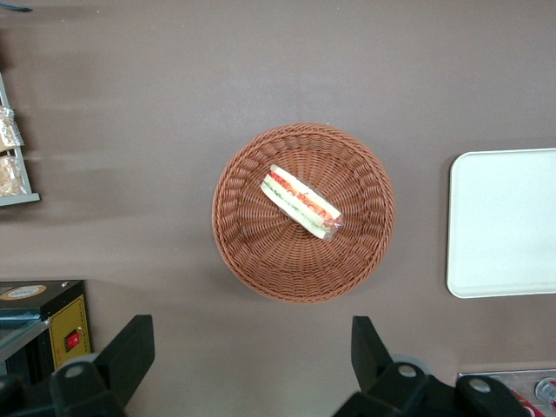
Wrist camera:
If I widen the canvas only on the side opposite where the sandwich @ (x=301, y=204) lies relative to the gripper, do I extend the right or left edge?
left

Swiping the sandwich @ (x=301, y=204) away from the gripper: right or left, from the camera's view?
right

